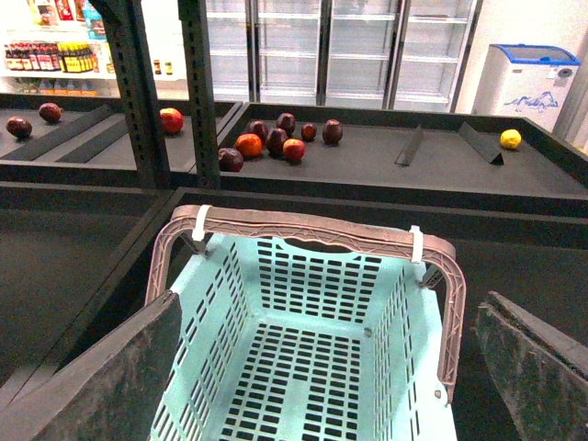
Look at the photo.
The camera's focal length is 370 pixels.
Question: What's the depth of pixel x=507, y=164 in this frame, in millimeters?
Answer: 1250 millimeters

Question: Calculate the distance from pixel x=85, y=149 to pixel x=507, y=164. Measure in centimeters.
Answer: 144.7 centimeters

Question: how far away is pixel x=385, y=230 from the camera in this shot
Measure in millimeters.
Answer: 314 millimeters

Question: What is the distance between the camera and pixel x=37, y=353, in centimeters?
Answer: 6.0 centimeters

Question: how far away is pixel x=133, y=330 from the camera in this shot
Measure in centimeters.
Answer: 8.1 centimeters

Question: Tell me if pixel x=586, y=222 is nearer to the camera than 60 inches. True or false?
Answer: true

